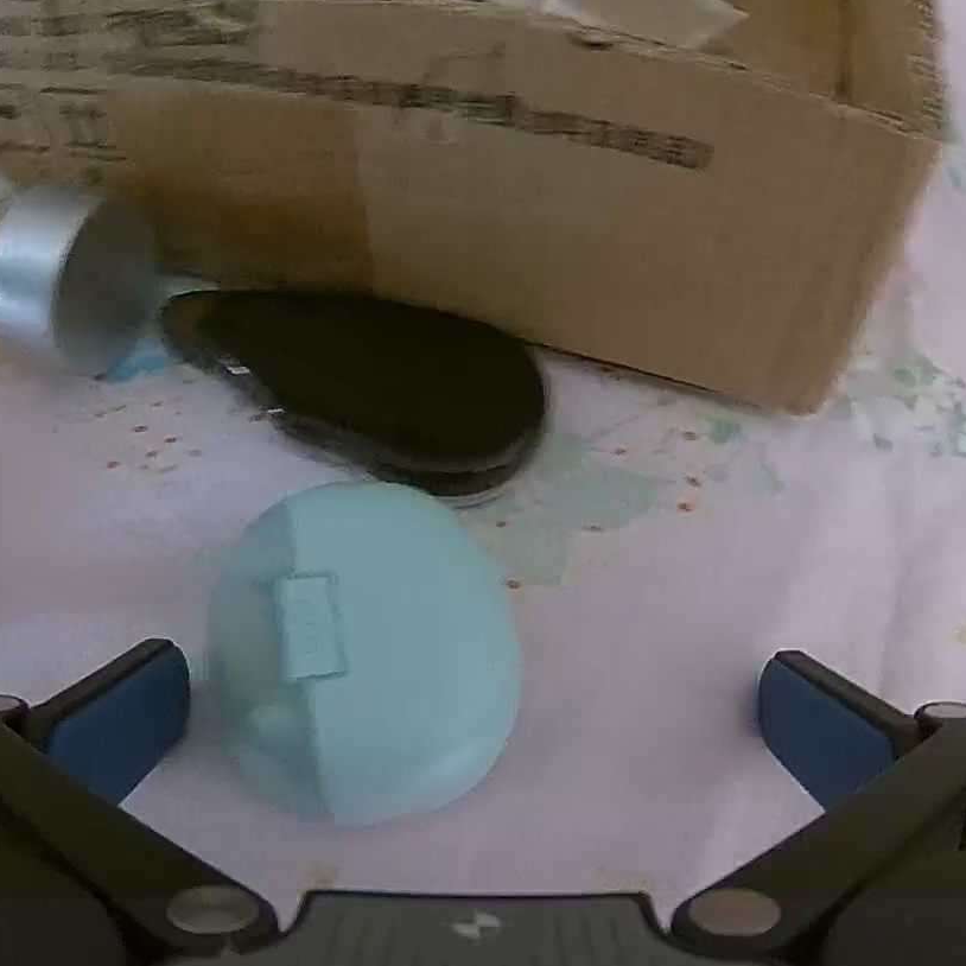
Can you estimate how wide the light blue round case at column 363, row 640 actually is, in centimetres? about 5.0 cm
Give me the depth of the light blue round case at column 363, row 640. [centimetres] about 13.2 cm
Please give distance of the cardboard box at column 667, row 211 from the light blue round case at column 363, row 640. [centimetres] about 8.5 cm
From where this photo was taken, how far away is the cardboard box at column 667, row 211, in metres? about 0.141 m
